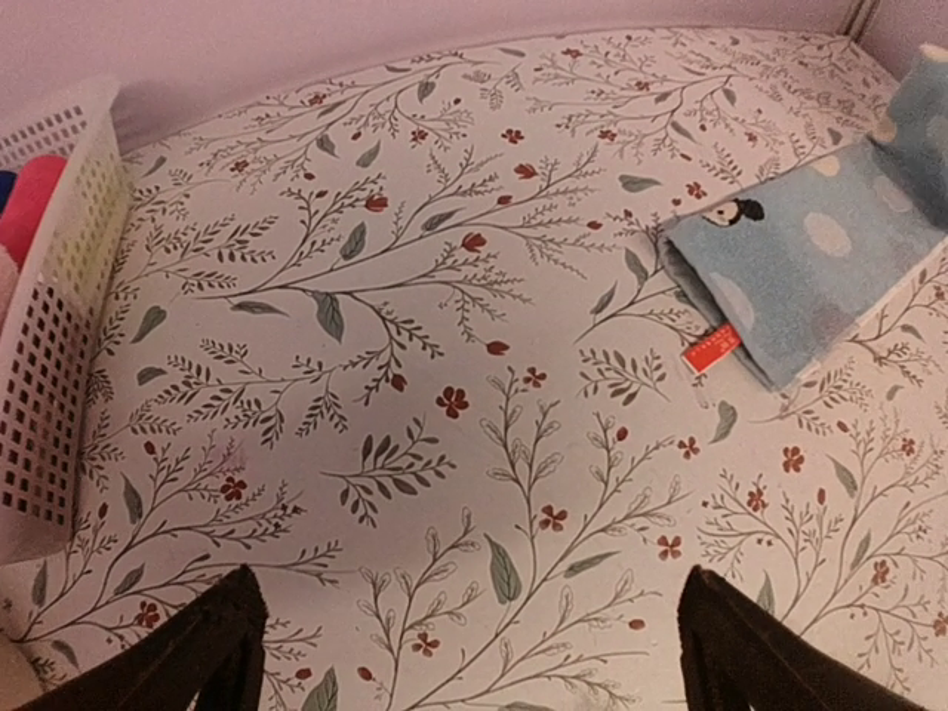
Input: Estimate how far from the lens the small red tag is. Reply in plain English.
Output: It's 0.272 meters away.
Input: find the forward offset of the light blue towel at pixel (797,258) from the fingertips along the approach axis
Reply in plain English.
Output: 0.242 meters forward.
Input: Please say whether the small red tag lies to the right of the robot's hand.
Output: Yes
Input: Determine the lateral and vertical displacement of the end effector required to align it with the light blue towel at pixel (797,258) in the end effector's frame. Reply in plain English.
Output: The offset is 0.232 meters to the right and 0.014 meters up.
